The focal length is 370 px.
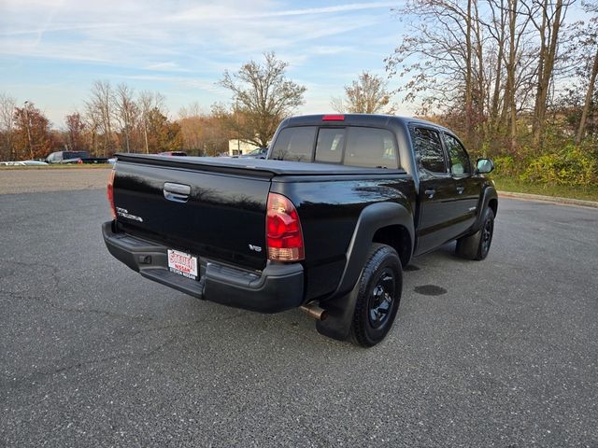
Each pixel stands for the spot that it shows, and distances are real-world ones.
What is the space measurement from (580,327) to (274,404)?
2915 millimetres

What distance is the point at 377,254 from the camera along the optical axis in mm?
2787

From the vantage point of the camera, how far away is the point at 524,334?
3.17 meters

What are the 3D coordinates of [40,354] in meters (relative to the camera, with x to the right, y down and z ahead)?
(-1.88, 0.95, 2.67)

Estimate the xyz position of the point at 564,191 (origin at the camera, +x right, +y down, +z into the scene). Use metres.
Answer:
(9.48, -1.15, 13.08)

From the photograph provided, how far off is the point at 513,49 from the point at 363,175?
1914cm

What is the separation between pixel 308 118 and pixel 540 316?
120 inches

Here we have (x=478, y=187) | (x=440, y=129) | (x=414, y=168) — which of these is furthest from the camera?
(x=478, y=187)

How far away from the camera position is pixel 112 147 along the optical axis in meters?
45.8

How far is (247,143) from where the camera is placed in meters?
39.4

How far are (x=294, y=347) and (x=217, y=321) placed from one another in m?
0.81

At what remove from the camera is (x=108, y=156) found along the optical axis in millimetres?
44125

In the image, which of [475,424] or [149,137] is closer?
[475,424]

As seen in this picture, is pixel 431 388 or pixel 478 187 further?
pixel 478 187

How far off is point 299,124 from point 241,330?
229cm

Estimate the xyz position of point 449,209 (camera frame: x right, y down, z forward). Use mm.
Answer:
(1700, -163, 4133)

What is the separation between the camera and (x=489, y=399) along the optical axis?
232 cm

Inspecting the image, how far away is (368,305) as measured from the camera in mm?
2750

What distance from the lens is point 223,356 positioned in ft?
8.95

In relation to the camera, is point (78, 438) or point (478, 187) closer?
point (78, 438)

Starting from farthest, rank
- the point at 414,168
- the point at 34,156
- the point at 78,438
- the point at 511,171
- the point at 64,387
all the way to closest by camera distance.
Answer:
the point at 34,156 → the point at 511,171 → the point at 414,168 → the point at 64,387 → the point at 78,438

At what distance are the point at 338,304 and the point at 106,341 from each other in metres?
1.84

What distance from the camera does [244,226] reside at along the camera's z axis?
222cm
